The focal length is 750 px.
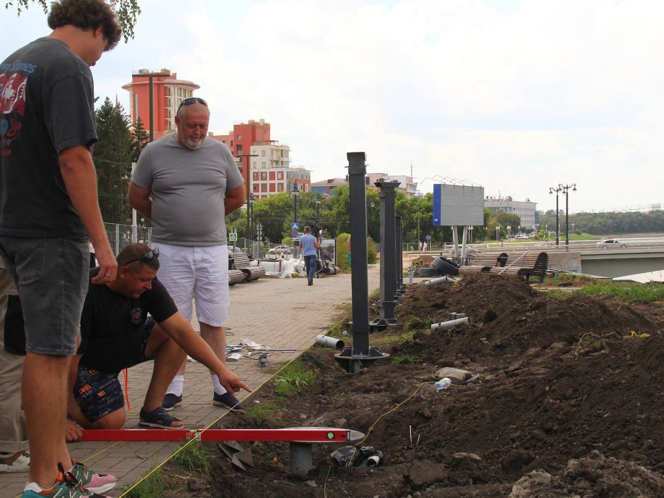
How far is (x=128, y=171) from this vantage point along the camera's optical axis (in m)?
59.2

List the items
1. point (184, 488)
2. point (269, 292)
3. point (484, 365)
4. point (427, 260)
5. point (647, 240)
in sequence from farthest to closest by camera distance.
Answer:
point (647, 240)
point (427, 260)
point (269, 292)
point (484, 365)
point (184, 488)

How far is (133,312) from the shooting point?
439 centimetres

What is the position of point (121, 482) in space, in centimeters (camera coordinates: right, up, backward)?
(-97, -108, -348)

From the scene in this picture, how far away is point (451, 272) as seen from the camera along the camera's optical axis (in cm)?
2903

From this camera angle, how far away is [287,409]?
5.72 metres

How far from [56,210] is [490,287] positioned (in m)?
10.3

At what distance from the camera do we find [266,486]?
3795 millimetres

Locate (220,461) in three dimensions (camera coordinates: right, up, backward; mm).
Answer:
(-610, -1162, -4124)

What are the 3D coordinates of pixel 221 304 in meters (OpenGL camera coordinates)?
(-0.76, -0.38, -5.16)

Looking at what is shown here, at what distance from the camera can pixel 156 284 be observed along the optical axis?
4.33m

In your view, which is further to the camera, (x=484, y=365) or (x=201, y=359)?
(x=484, y=365)

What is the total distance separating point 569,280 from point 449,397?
19.7 metres

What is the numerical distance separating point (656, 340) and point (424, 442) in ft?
5.24

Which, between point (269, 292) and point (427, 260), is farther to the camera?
point (427, 260)

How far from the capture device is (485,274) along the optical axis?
669 inches

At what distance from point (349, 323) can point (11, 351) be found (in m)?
7.61

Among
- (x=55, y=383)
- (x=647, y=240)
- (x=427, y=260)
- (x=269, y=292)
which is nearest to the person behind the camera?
(x=55, y=383)

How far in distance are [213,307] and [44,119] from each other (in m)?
2.31

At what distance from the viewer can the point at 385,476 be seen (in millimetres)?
3961

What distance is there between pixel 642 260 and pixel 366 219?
5178 cm

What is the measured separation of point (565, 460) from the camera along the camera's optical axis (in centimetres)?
375

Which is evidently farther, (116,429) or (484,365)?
(484,365)
